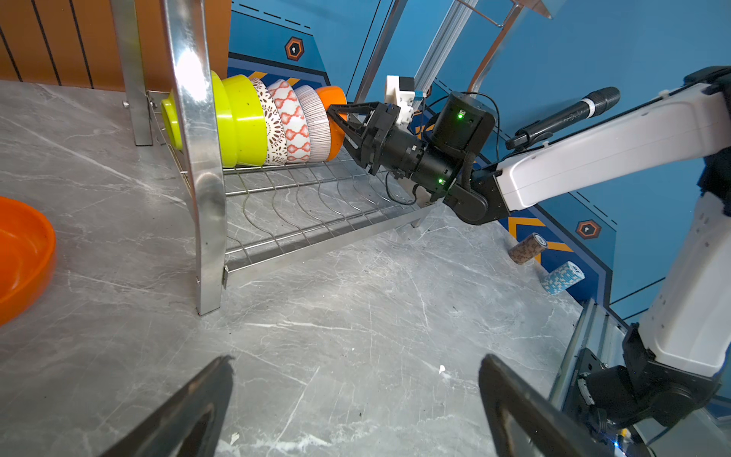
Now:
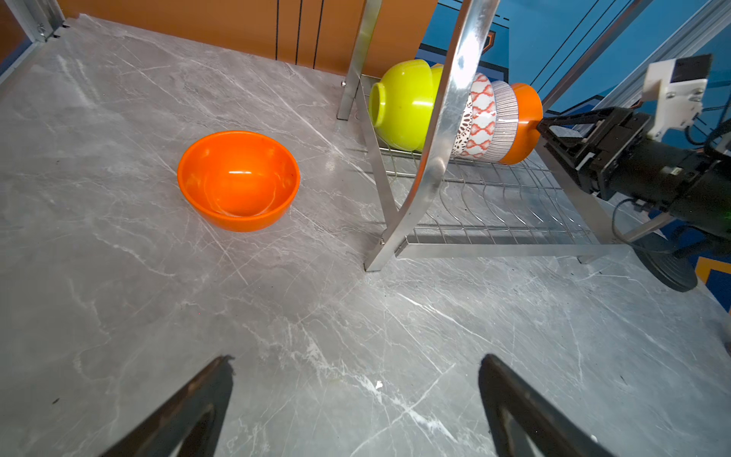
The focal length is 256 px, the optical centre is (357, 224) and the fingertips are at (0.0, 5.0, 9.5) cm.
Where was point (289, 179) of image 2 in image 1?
[41, 241]
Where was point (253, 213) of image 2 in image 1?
out of view
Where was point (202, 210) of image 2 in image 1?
out of view
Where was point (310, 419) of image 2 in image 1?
out of view
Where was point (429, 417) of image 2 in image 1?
[299, 438]
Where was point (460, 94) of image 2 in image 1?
[203, 108]
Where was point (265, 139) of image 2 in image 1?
out of view
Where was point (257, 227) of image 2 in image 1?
out of view
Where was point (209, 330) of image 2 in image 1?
out of view
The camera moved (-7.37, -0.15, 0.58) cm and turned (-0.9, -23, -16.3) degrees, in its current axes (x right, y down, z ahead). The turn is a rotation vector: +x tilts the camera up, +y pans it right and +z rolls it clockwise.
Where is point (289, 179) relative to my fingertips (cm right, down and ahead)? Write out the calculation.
Same point in image 1: (41, 241)
Lens distortion: small
Without the rotation = (41, 241) rotated by (0.9, 23, 16.3) degrees = (226, 181)
Shift in x = 226 - 289 = -63 px
Pixels from centre = 226 - 357 = -131 px
Depth = (focal length * move right - pixels from centre * move ahead) / shift = (256 * (-7.37) - (-131) * 0.58) / (-63) = (-1886.72 - (-75.98)) / (-63) = -1810.74 / (-63) = 28.7 cm
Right of the camera ≈ -7.7 cm
Down from the camera ≈ -4.7 cm
Offset = (right, down, depth) - fingertips = (-7.7, -4.7, 28.7) - (0.0, 5.0, 9.5) = (-7.7, -9.7, 19.2) cm
Would closing now pinch that exact spot? no
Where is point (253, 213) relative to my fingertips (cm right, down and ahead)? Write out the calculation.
Same point in image 1: out of view, so can't triangulate
Depth ≈ 27.7 cm
Right of the camera ≈ -11.3 cm
Down from the camera ≈ -1.0 cm
Offset = (right, down, depth) - fingertips = (-11.3, -1.0, 27.7) - (0.0, 5.0, 9.5) = (-11.3, -6.0, 18.2) cm
Would closing now pinch that exact spot? no
